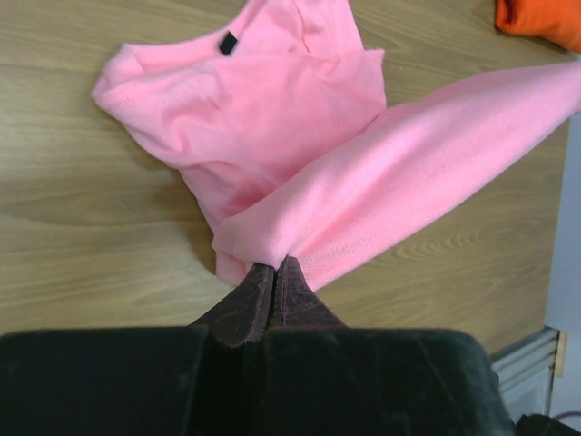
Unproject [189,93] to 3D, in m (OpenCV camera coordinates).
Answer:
(-0.066, -0.083, 0.225)

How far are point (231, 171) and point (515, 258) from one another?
488 millimetres

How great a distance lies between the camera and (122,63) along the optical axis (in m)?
0.208

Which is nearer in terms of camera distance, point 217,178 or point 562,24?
point 217,178

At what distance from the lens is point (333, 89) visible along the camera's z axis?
29.9cm

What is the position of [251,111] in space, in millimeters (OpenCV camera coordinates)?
(-31, -82, 260)

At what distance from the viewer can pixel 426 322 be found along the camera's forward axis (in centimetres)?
43.2

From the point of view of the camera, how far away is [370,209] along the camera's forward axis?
156 millimetres

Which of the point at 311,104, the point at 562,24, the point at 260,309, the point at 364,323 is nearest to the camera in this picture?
the point at 260,309

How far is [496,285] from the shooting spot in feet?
1.691

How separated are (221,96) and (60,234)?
134mm

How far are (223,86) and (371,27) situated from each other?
16.8cm

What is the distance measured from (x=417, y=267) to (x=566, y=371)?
0.510 meters

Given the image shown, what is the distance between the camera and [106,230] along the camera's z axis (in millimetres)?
226

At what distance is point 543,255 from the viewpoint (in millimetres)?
593

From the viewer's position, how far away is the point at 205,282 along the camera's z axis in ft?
0.880

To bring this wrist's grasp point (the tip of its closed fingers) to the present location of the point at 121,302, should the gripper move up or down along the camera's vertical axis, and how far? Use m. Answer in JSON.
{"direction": "down", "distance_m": 0.037}

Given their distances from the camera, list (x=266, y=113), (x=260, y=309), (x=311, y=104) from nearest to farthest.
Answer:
(x=260, y=309) → (x=266, y=113) → (x=311, y=104)

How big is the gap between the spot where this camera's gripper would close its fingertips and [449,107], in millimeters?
112

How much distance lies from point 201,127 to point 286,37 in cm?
10.4

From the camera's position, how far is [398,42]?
346 millimetres

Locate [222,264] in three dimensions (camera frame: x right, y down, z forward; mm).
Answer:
(-51, 30, 257)

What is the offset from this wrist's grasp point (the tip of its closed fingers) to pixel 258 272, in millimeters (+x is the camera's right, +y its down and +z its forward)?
(-6, 0, -32)

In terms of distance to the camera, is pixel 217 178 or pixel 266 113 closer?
pixel 217 178

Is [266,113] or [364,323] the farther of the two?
[364,323]

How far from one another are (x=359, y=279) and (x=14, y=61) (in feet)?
1.021

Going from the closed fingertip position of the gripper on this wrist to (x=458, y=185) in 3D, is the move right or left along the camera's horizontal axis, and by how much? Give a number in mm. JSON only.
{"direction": "right", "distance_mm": 90}
